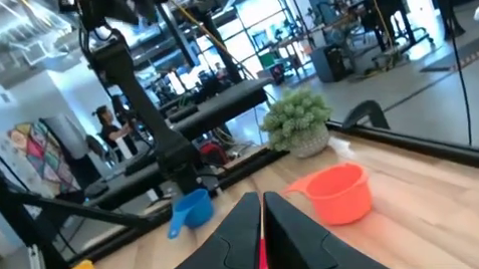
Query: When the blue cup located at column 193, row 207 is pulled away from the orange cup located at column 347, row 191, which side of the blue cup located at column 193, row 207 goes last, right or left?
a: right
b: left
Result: a
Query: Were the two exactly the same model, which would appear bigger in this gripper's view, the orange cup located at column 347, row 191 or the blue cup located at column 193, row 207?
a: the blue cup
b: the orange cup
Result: b
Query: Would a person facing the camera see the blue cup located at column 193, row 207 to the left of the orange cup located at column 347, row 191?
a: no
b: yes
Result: a
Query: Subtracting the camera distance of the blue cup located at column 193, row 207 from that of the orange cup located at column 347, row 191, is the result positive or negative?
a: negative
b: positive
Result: a
